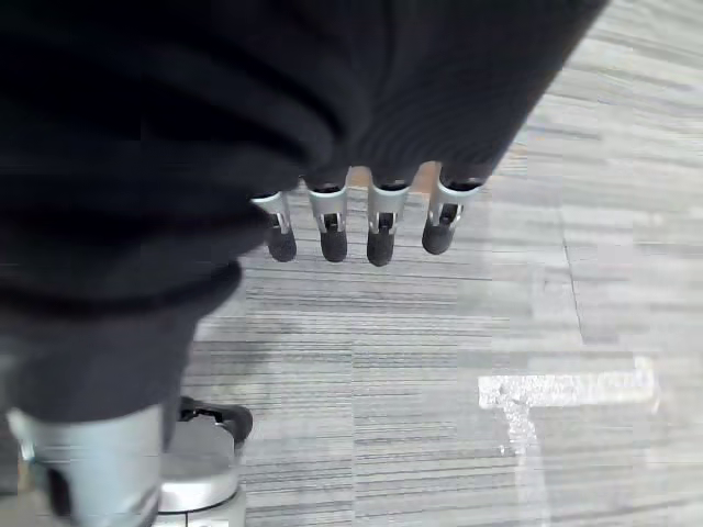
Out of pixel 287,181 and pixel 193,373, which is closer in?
Pixel 287,181.
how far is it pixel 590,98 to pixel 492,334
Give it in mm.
583 mm.
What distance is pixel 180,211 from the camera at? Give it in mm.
62 mm.
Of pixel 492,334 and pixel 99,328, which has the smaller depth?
Pixel 99,328.
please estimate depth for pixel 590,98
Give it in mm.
755 mm.
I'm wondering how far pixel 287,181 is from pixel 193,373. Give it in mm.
540 mm.
